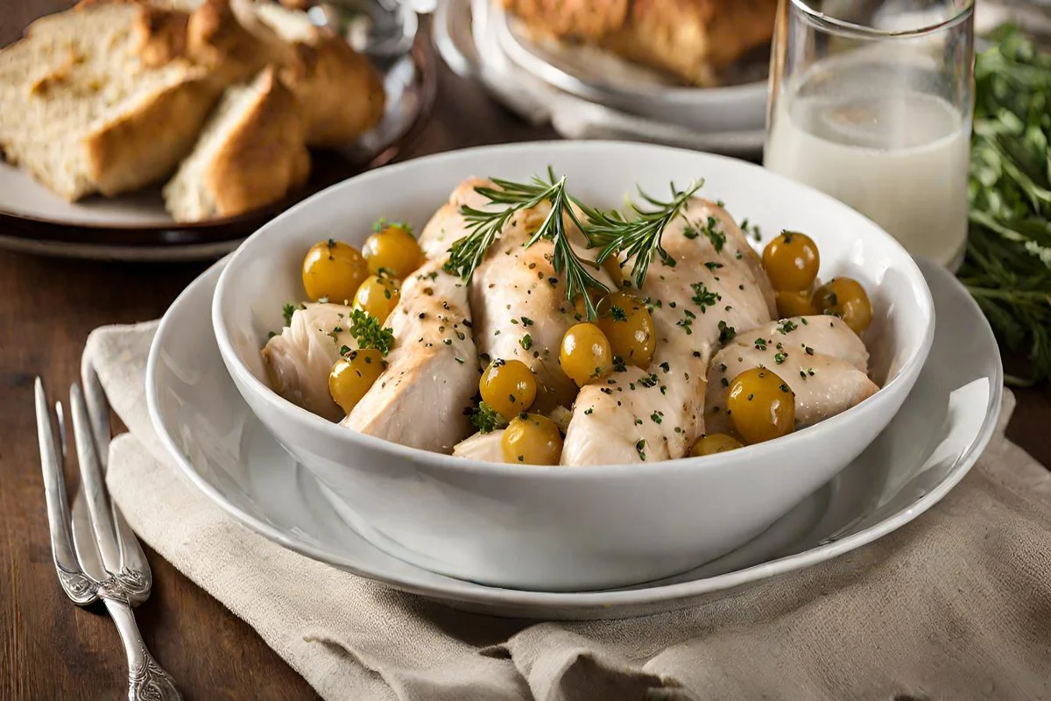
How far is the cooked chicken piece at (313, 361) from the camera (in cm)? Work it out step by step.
Endpoints: (328, 303), (328, 420)
Real span ~ 3.9 cm
Apparent span = 420 - 303 = 117 px
Focal length ~ 2610 px
Distance from the camera = focal length * real span / apparent span = 2610 * 3.9 / 117 = 87.0 cm
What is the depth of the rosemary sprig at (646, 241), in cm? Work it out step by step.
Endpoints: (585, 212), (703, 179)
Real span ~ 4.1 cm
Apparent span = sqrt((703 - 585)**2 + (212 - 179)**2) = 123 px
Distance from the camera = focal length * real span / apparent span = 2610 * 4.1 / 123 = 87.0 cm
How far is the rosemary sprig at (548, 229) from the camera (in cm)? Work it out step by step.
Endpoints: (445, 264), (587, 264)
Real span ~ 4.7 cm
Apparent span = 587 - 445 = 142 px
Distance from the camera = focal length * real span / apparent span = 2610 * 4.7 / 142 = 86.4 cm
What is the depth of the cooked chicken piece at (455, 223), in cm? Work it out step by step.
Endpoints: (487, 179), (425, 256)
Real span ~ 3.4 cm
Apparent span = sqrt((487 - 425)**2 + (256 - 179)**2) = 99 px
Distance from the camera = focal length * real span / apparent span = 2610 * 3.4 / 99 = 89.6 cm
